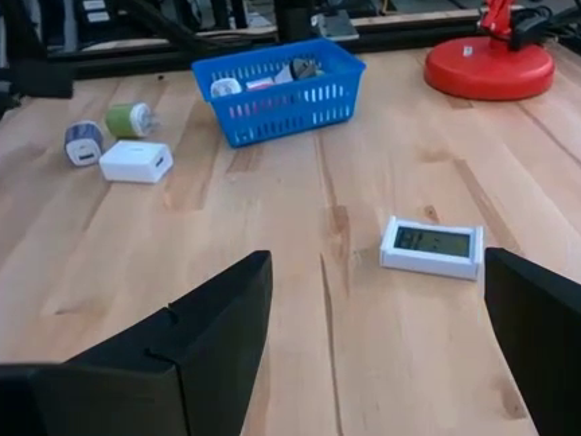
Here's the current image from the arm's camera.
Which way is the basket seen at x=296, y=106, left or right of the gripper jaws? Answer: In this image, the basket sits on the gripper's left.
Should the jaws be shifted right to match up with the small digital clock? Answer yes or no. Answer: Yes
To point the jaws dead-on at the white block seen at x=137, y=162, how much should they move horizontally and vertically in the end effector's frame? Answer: The alignment correction needed for the white block seen at x=137, y=162 in gripper coordinates is 18.5 cm to the left and 4.5 cm down.
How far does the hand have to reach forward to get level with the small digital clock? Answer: Ignoring sideways offset, the small digital clock is ahead of the fingertips along the approach axis by 15.0 cm.
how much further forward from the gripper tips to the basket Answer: Depth-wise, along the approach, the basket lies in front of the fingers by 31.8 cm.
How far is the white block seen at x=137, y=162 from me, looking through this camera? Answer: The estimated depth of the white block seen at x=137, y=162 from the camera is 36.7 cm.
